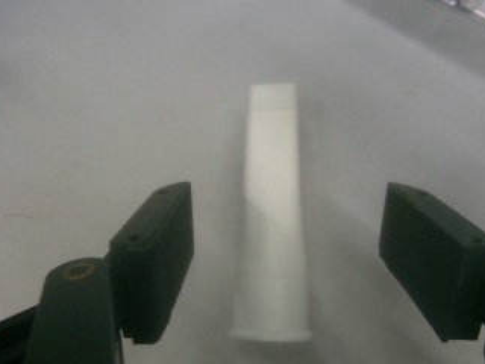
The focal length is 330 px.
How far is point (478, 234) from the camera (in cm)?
6.9
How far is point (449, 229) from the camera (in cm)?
7.1
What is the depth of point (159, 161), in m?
0.143
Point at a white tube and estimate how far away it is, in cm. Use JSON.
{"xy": [273, 197], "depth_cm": 11.0}
